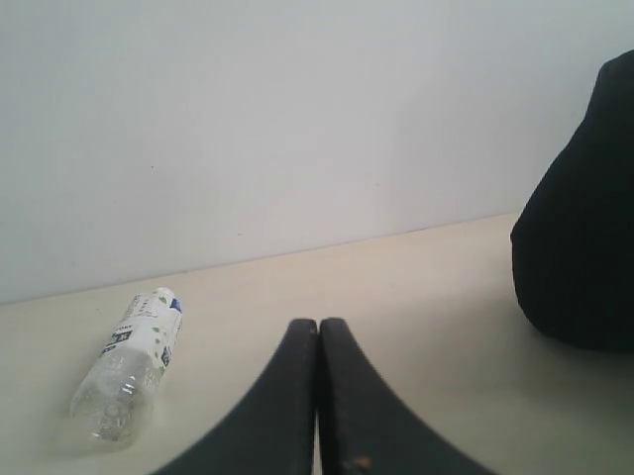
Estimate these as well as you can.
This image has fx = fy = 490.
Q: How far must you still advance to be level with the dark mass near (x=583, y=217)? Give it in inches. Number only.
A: 8.3
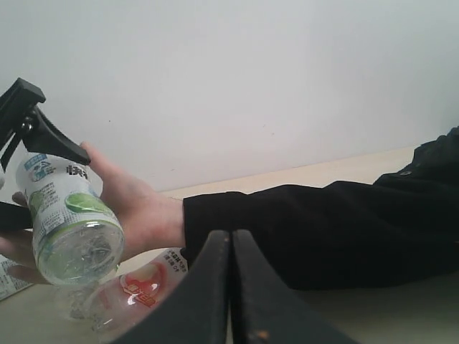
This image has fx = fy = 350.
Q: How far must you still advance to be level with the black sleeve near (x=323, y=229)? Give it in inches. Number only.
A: 6.7
